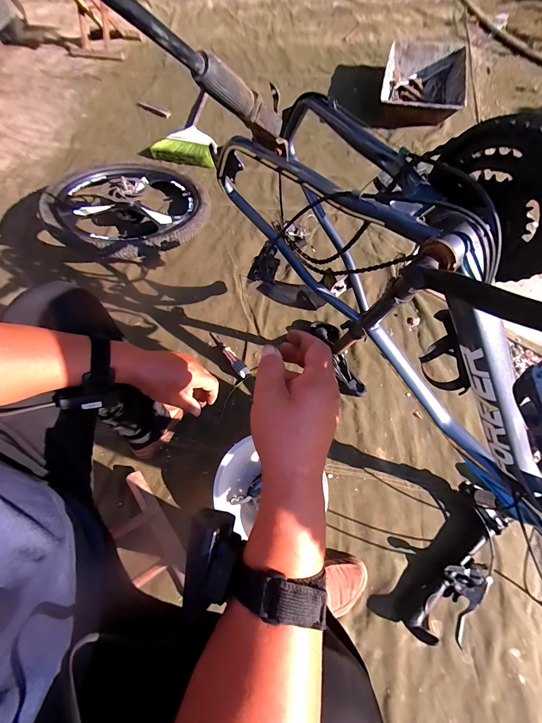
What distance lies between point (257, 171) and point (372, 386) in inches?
36.46

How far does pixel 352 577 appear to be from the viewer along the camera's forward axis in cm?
61.9

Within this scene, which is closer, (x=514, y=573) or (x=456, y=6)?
(x=514, y=573)

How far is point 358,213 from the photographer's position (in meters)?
0.349

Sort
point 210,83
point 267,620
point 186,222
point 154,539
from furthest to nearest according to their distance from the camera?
point 186,222 > point 154,539 > point 210,83 > point 267,620

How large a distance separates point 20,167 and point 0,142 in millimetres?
363

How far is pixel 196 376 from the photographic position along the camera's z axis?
0.446 metres

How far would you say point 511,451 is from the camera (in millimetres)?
446

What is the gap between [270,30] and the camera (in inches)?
48.96

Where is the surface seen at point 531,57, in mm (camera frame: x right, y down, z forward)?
(1067, -1243, 1218)

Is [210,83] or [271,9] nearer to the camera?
[210,83]

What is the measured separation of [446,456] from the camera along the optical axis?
72.7 centimetres

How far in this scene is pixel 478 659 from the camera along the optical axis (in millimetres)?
580

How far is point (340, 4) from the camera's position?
1.223 metres

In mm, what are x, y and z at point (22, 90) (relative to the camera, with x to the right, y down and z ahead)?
(-1448, -1582, 1736)

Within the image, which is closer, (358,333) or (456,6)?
(358,333)

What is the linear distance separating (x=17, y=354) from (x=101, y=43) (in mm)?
2237

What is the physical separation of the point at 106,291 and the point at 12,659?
102.4 cm

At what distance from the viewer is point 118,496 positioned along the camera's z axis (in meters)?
0.761

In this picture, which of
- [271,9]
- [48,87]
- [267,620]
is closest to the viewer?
[267,620]

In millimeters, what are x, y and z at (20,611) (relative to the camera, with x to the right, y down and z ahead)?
(-158, 157, 187)

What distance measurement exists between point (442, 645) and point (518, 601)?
187mm

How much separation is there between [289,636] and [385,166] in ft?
1.515
